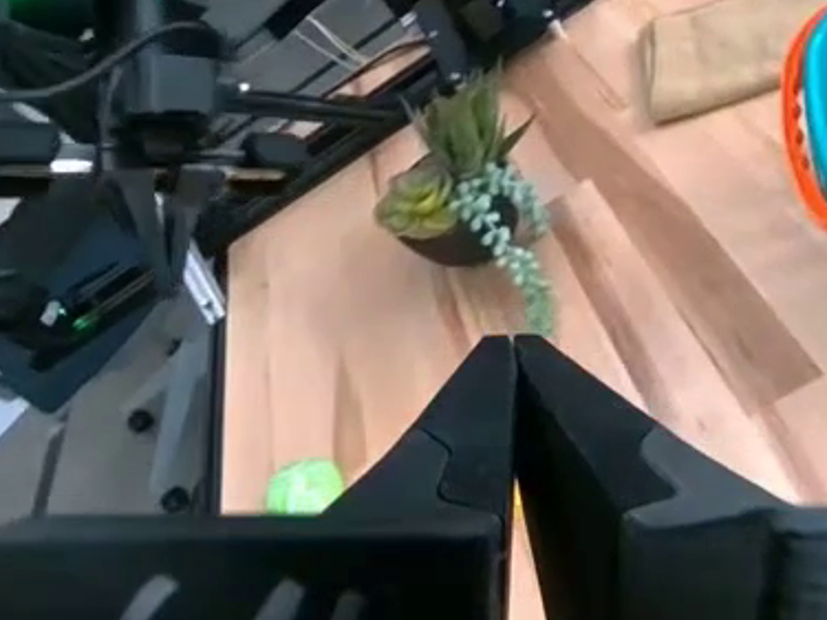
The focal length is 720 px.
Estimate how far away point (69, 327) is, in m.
0.825
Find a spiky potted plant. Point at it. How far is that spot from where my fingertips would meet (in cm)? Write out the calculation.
Where the fingertips would meet: pixel (521, 364), depth ≈ 10.9 cm
Spiky potted plant: pixel (459, 204), depth ≈ 50.6 cm
Forward = object depth − fingertip depth = 50.6 − 10.9 = 39.7 cm
Right of the fingertips ≈ -0.5 cm
Down from the fingertips ≈ -4.6 cm
Total distance = √(forward² + right² + down²) = √(39.7² + (-0.5)² + (-4.6)²) = 40.0 cm
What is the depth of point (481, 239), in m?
0.511
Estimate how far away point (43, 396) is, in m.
1.553
